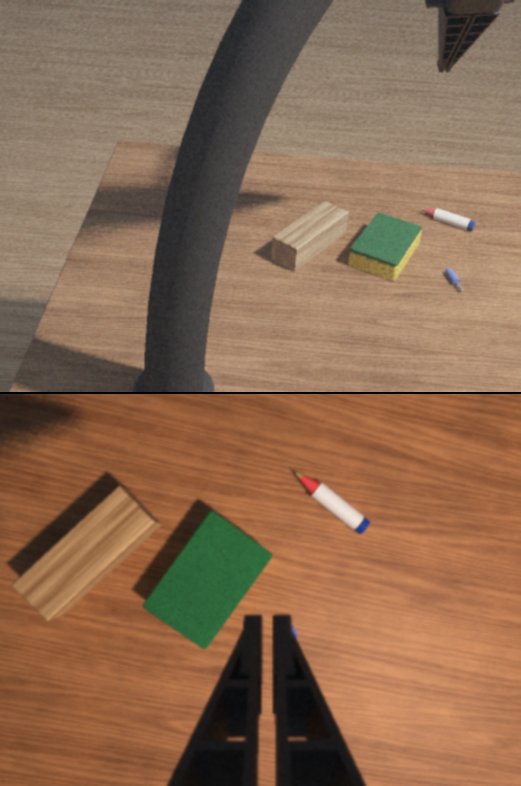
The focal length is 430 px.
estimated depth of the block at (87, 553)	0.367 m
measured depth of the spot at (329, 634)	0.425 m
est. distance the block at (87, 553) to the marker at (336, 504)	0.225 m
depth to the sponge at (207, 580)	0.383 m
the marker at (336, 504) camera depth	0.397 m
